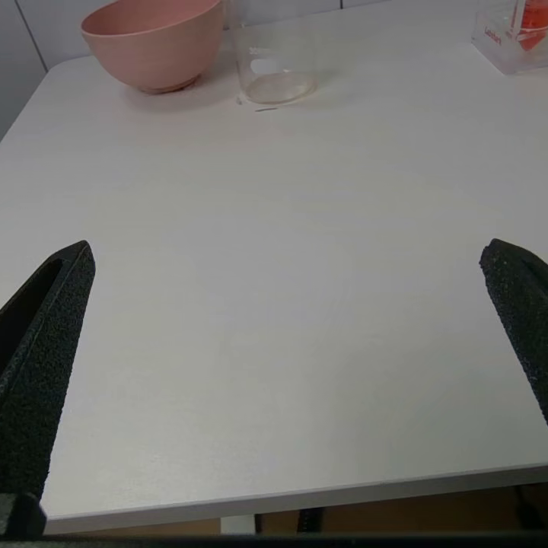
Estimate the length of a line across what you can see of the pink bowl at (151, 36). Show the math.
Actual size ≈ 12.7 cm
Opposite edges: (89, 46), (219, 46)
Apparent size = 219 - 89 = 130 px
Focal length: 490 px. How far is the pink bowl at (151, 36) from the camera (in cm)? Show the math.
Distance from the camera = focal length · actual size / apparent size = 490 · 12.7 / 130 = 47.9 cm
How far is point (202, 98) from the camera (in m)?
0.486
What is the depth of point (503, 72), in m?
0.423
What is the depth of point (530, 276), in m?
0.100
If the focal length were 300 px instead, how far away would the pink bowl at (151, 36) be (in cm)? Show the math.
Distance from the camera = focal length · actual size / apparent size = 300 · 12.7 / 130 = 29.3 cm
